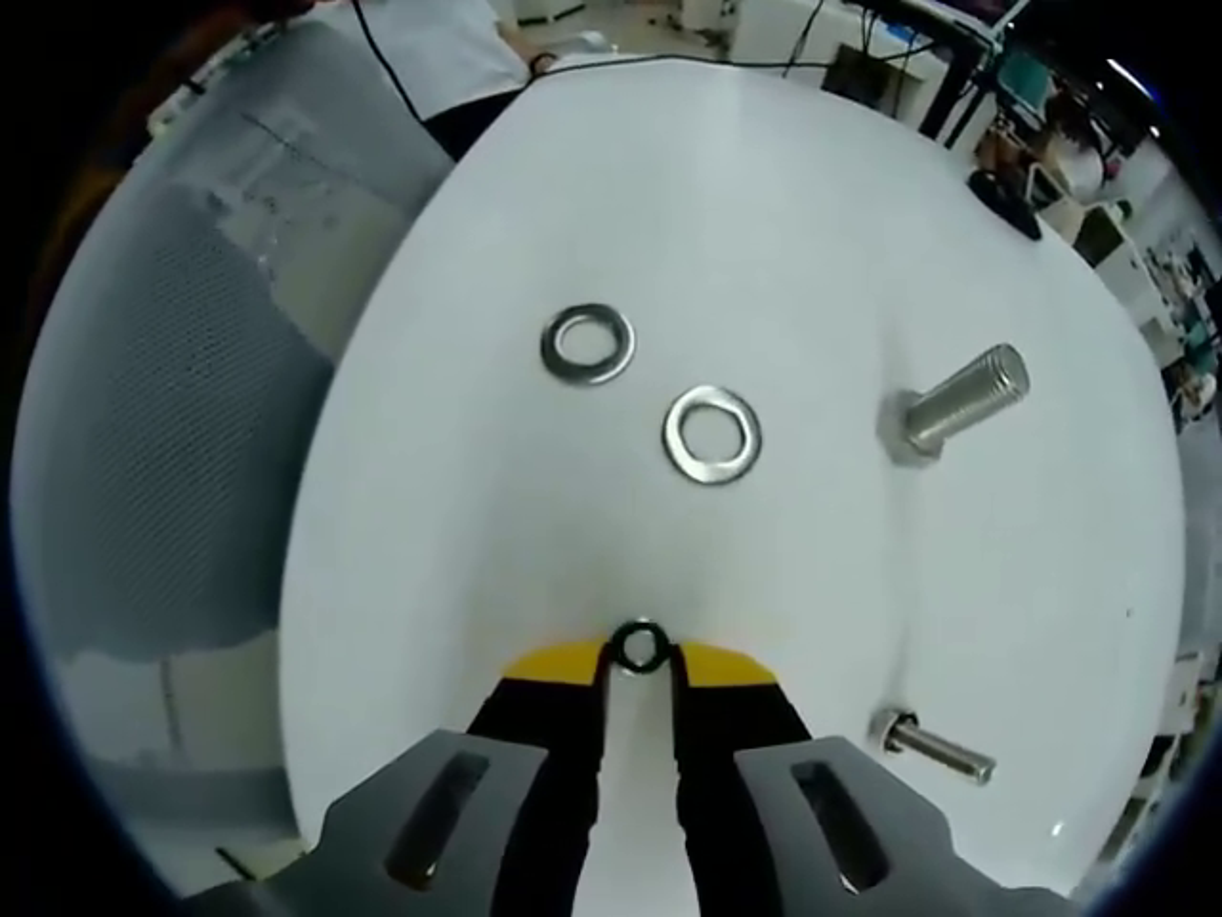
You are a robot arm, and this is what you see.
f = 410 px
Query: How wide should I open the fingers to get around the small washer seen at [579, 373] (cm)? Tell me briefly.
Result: Close to 3.6 centimeters.
